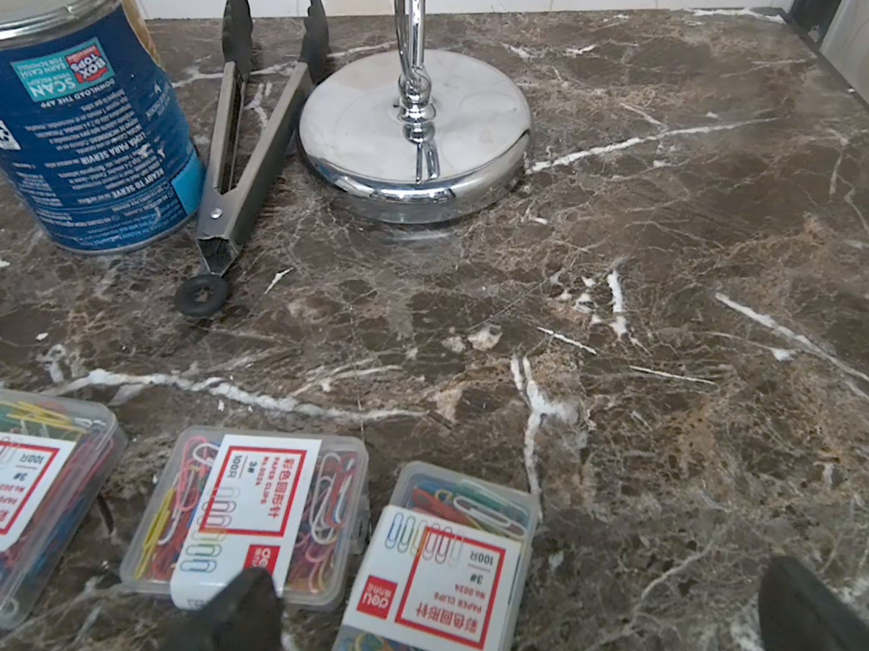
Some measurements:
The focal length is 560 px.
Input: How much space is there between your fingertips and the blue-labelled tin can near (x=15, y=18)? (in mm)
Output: 270
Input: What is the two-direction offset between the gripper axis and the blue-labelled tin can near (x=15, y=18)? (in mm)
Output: 196 left, 74 up
